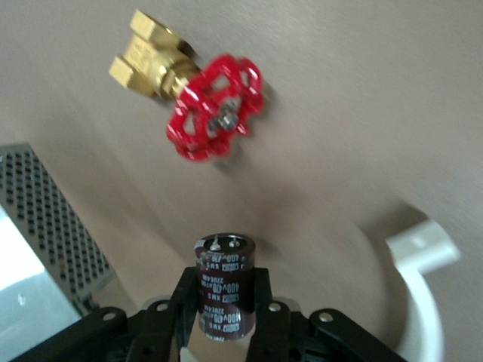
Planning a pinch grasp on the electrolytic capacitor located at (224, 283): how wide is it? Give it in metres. 0.026 m
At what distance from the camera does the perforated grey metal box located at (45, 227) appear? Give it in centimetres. 17.6 cm
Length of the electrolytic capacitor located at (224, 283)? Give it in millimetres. 51 mm
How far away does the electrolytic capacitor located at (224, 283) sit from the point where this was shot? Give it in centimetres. 13.4 cm
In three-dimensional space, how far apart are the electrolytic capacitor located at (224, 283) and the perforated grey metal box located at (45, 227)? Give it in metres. 0.121 m
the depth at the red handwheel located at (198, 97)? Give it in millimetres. 109 mm
